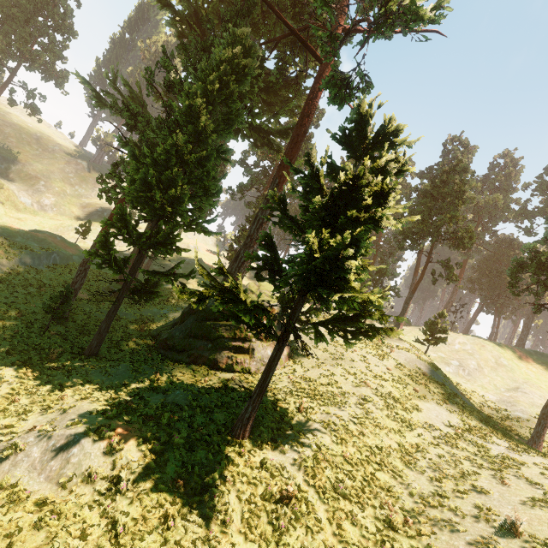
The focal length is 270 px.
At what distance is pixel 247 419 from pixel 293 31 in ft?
87.0

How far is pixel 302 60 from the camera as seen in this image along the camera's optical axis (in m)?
30.9

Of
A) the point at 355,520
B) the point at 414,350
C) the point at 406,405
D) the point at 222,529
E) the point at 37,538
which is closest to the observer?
the point at 37,538

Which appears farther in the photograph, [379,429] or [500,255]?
[500,255]

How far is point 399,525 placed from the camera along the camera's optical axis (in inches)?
389

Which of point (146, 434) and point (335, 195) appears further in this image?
point (146, 434)

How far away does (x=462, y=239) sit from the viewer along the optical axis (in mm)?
31094

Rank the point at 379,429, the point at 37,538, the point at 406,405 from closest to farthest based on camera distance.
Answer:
the point at 37,538 → the point at 379,429 → the point at 406,405

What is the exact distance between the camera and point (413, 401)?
1853 centimetres

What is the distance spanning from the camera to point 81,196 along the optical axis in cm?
6059

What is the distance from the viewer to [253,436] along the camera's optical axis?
12.5m

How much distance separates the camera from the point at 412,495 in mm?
11414

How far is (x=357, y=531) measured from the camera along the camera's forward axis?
9.76 meters

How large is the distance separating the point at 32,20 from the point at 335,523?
72.2 meters

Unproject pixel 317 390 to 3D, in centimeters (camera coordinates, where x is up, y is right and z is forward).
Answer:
(-737, 275, 1741)

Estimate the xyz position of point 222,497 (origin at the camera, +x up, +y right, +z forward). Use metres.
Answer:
(-7.46, -1.73, 9.16)

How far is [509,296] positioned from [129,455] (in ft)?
229

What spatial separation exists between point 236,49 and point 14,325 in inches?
950

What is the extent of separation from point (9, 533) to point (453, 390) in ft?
88.0

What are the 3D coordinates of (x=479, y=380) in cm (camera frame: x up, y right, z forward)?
(-1262, 2428, 3244)

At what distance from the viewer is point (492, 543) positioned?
29.3 ft

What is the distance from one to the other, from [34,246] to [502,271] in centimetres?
7273

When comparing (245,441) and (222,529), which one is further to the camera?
(245,441)
